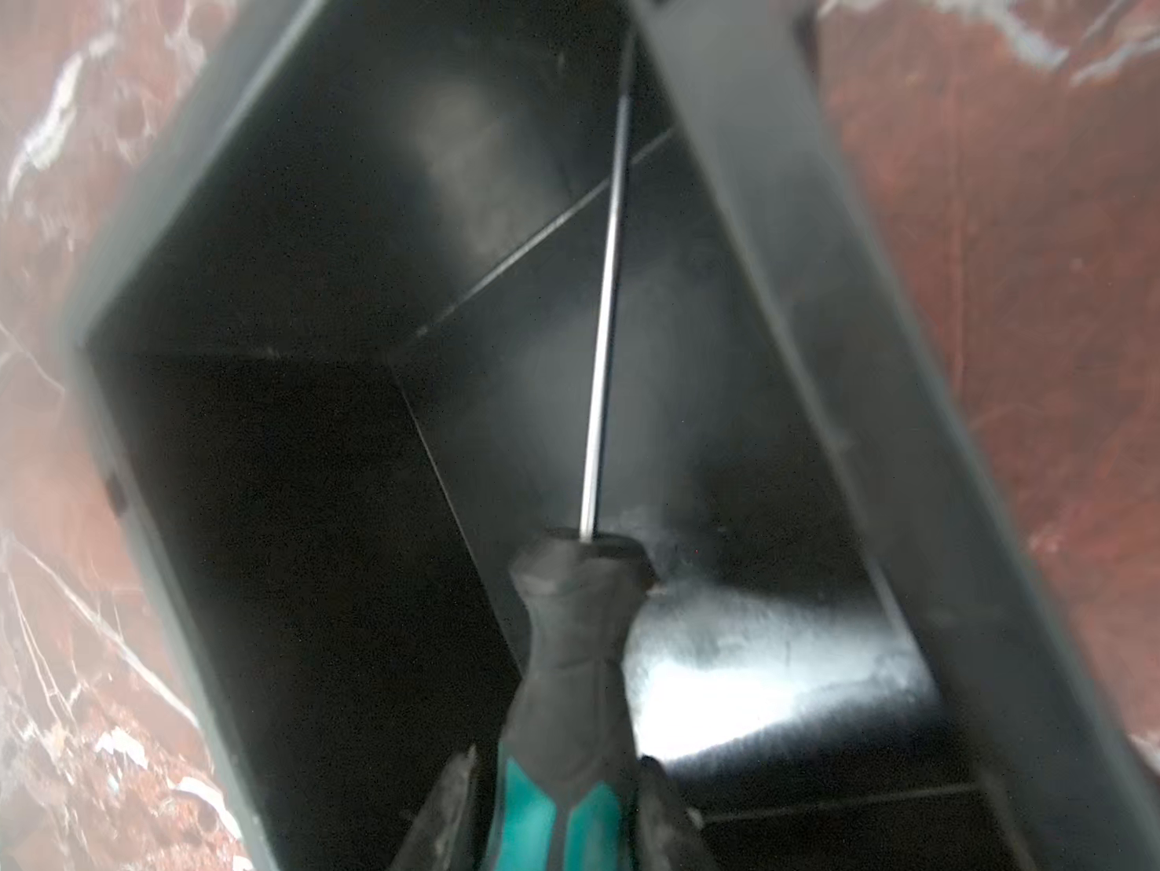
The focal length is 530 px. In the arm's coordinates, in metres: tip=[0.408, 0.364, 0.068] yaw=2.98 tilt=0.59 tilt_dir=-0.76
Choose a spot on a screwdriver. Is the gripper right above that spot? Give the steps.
Screwdriver: at (558, 862)
Going straight down, the gripper lands at: (635, 655)
Offset right in the image ≈ 0.014 m (measured parallel to the ground, though from here the point appears left of the landing spot)
Offset up in the image ≈ 0.006 m (measured parallel to the ground, though from here the point appears below the landing spot)
Image right, in the arm's axes = (cos(yaw), sin(yaw)) = (cos(2.98), sin(2.98)) = (-0.987, 0.161)
Image up, in the arm's axes = (-sin(yaw), cos(yaw)) = (-0.161, -0.987)
Move = offset right × image right + offset up × image up = 0.014 × (-0.987, 0.161) + 0.006 × (-0.161, -0.987) = (-0.015, -0.004) m
New position = tip + move = (0.408, 0.364) + (-0.015, -0.004) = (0.393, 0.360) m
Distance to move = √((-0.015)² + (-0.004)²) = 0.016 m
Lined up (within 0.02 m)? 0.016 < 0.02, so yes
